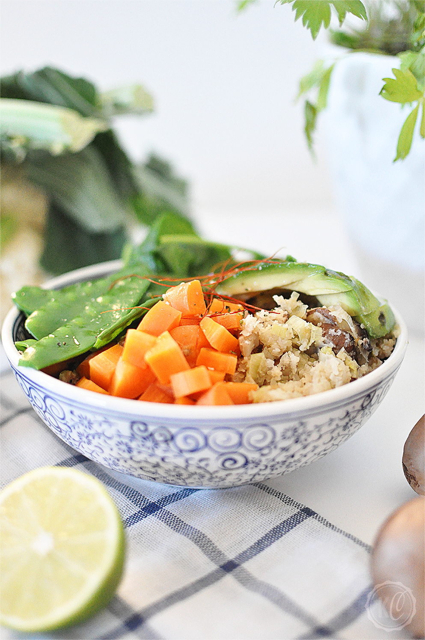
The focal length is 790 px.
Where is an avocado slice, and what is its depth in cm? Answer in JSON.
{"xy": [316, 288], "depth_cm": 33.3}
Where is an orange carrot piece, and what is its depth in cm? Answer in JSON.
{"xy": [166, 358], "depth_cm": 29.2}
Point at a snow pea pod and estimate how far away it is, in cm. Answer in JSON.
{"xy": [91, 324], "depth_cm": 34.0}
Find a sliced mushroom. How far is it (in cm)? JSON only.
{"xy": [331, 330], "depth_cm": 32.0}
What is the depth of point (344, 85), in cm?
40.7
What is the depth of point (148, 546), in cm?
29.4
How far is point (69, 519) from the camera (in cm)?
26.7
